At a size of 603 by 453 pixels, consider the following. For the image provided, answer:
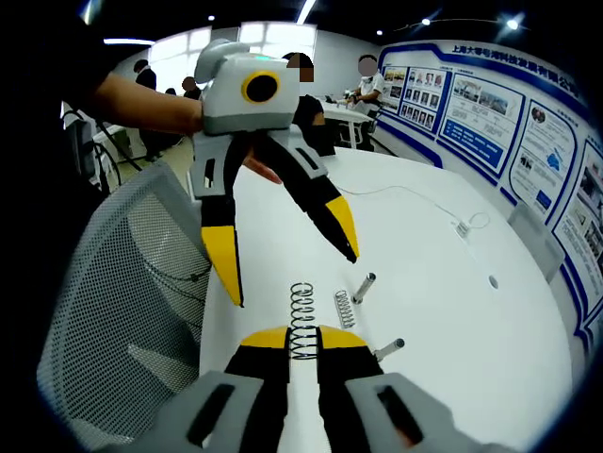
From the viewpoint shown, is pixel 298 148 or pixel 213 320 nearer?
pixel 298 148

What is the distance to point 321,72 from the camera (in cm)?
330.2

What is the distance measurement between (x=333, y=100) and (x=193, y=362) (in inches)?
138.16

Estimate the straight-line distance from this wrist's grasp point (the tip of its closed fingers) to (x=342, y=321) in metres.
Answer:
0.134

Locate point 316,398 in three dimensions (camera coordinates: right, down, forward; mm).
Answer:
(12, 179, 163)

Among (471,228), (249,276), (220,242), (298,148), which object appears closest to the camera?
(220,242)

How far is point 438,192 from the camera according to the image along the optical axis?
23.82 inches

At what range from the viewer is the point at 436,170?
2.711ft

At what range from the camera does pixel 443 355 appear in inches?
7.85

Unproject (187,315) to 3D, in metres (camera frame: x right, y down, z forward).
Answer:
(-0.178, 0.123, 0.245)

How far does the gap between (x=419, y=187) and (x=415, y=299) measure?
48.1 cm

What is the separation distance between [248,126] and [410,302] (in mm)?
314

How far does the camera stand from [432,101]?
2.031 metres

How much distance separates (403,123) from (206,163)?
12.721ft

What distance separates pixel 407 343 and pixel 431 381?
74 millimetres

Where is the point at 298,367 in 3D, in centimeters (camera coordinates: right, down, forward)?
(-0.8, 15.1, 19.0)

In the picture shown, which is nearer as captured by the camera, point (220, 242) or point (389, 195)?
point (220, 242)

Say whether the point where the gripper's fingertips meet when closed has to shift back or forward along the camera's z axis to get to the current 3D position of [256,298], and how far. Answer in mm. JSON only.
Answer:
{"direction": "forward", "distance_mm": 125}

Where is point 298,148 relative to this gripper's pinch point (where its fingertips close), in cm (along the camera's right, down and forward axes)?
(-1.0, -13.3, 2.9)

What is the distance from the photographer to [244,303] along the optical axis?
9.58 inches

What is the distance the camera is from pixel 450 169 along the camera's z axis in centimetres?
203.3

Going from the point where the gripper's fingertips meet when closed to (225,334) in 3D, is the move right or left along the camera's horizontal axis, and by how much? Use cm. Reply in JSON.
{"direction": "left", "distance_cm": 10.0}

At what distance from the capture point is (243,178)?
1.587ft

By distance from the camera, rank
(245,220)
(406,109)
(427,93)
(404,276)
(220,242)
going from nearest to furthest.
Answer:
(220,242) < (404,276) < (245,220) < (427,93) < (406,109)

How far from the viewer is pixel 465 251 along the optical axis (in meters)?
0.380

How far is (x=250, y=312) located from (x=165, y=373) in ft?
0.505
